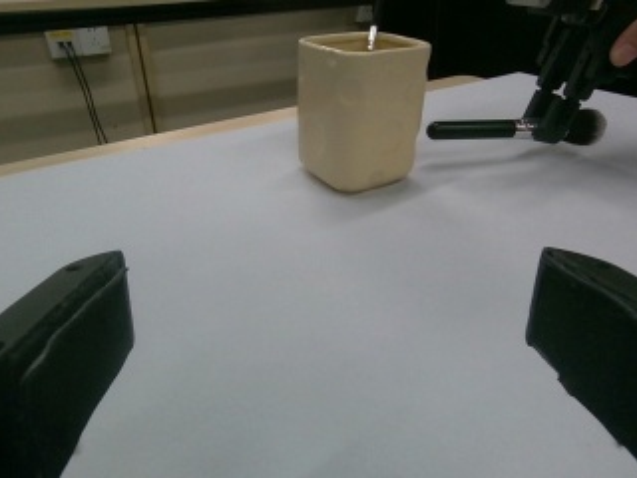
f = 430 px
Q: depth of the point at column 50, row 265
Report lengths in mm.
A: 267 mm
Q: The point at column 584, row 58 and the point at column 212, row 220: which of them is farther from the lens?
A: the point at column 584, row 58
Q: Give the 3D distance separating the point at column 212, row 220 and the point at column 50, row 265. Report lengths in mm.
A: 111 mm
